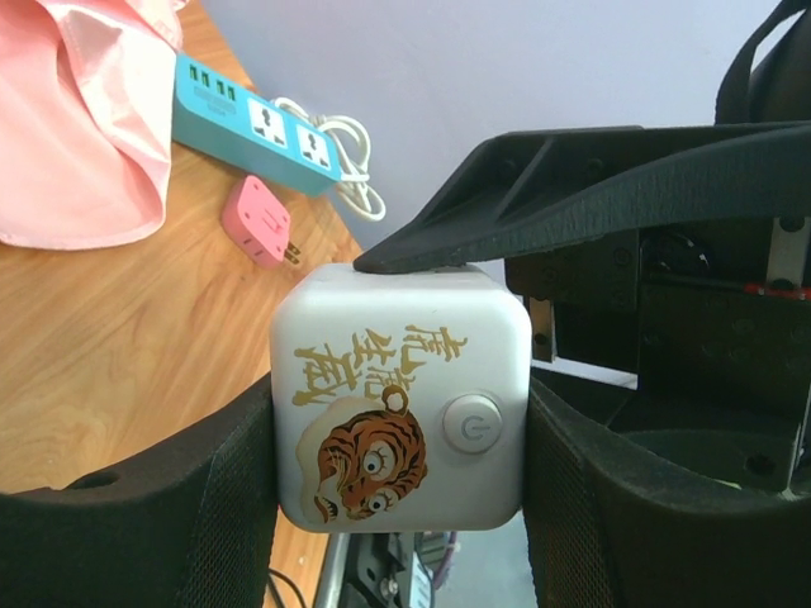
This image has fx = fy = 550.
> how far the pink cloth at x=25, y=82 from gripper fingers
[A] 7.2 inches
[B] 10.4 inches
[B]
> What is the depth gap between the gripper fingertips and the pink plug, along the approach direction only?
[A] 9.3 inches
[B] 19.7 inches
[A]
> Quick one: lateral offset from the jaws to the pink plug?
[A] 4.6 inches to the left
[B] 4.6 inches to the right
[A]
